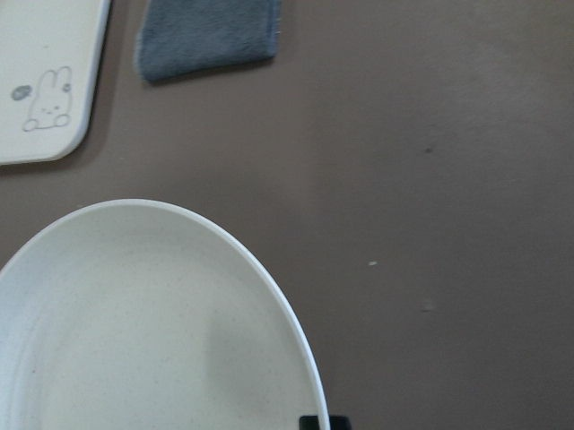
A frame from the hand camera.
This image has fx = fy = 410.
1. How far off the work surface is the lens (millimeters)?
Around 248 mm.
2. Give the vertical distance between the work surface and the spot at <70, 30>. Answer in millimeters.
Around 0 mm.
